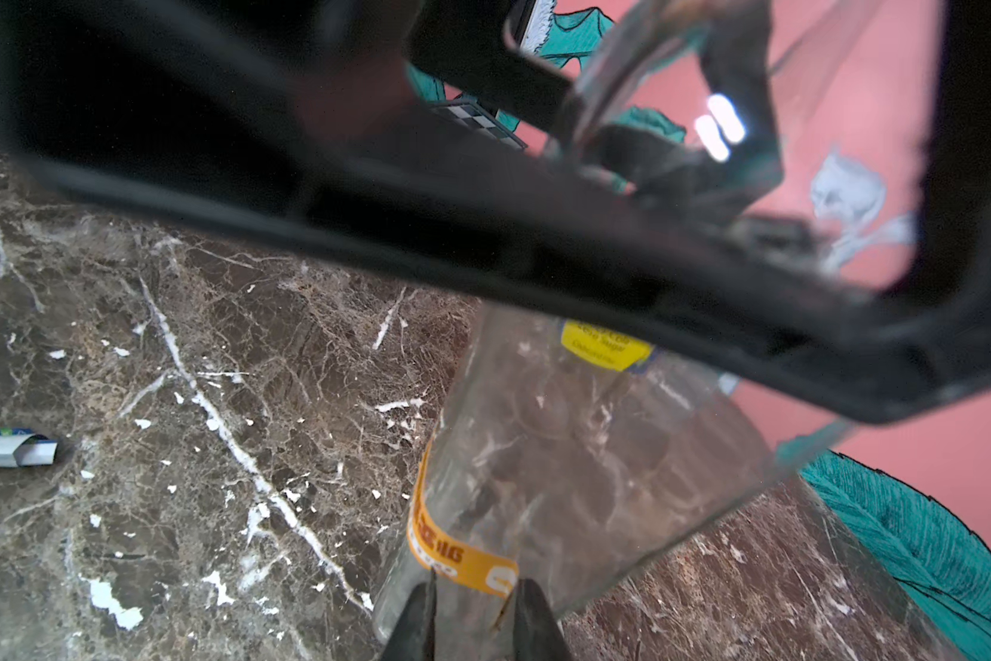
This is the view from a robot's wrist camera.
Q: If I wanted my jaws lined up with the curled silver scrap near (6, 450), how far would I slide sideways? In metres, please.
A: left 0.231
Q: In gripper-forward terms, how far away is the curled silver scrap near (6, 450) from the tips? In metres, please. Leave out the unit.
A: 0.095
